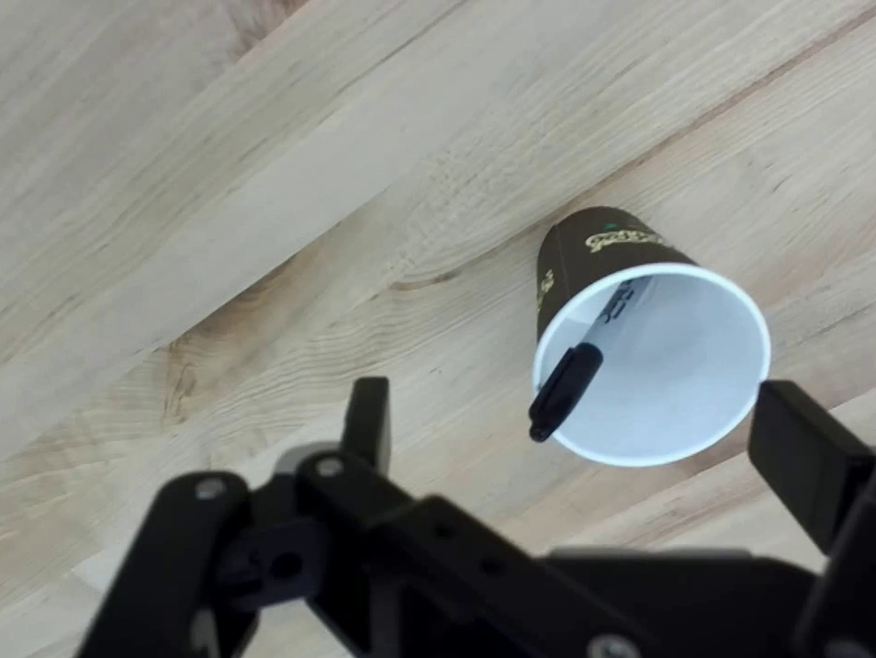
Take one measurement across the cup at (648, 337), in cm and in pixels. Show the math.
Physical span ≈ 8.6 cm
Endpoints: (538, 332), (769, 344)
Span in pixels = sqrt((769 - 538)^2 + (344 - 332)^2) = 231 px
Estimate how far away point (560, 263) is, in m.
0.287
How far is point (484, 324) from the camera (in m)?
0.367
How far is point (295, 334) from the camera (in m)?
0.370
